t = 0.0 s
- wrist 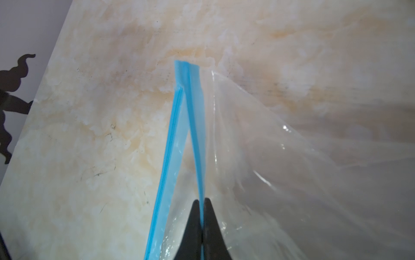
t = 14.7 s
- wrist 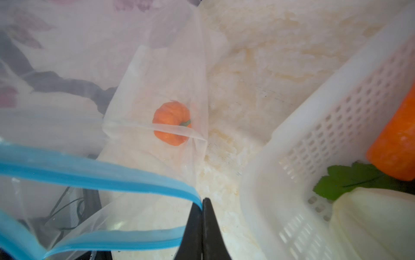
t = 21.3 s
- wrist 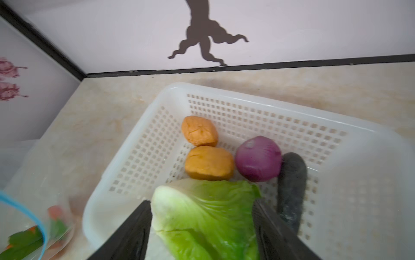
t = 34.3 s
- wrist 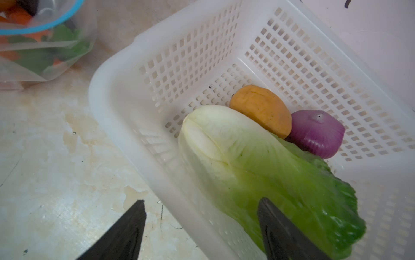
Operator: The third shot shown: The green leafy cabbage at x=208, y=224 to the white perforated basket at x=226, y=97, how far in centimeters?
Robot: 17.2 cm
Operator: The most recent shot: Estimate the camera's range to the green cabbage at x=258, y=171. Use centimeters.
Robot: 12.7 cm
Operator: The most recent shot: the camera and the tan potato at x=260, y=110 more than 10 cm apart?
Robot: Yes
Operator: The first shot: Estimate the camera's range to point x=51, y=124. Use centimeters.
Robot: 26.3 cm
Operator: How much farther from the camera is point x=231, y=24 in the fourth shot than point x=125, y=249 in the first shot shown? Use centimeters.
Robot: 5.2 cm
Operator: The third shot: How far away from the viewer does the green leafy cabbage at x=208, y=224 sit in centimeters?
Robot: 16.5 cm
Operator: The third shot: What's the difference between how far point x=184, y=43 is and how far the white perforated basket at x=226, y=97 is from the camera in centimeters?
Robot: 19.1 cm
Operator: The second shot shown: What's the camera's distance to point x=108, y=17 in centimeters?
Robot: 43.6 cm
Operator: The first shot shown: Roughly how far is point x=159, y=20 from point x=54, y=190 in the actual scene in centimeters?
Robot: 27.9 cm
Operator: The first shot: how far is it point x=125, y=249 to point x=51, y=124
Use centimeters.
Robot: 25.5 cm
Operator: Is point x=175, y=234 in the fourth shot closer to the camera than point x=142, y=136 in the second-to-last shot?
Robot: Yes
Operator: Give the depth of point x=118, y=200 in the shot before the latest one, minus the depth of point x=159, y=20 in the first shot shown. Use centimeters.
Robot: 4.3 cm
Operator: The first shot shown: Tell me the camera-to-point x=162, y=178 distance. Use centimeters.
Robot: 14.4 cm
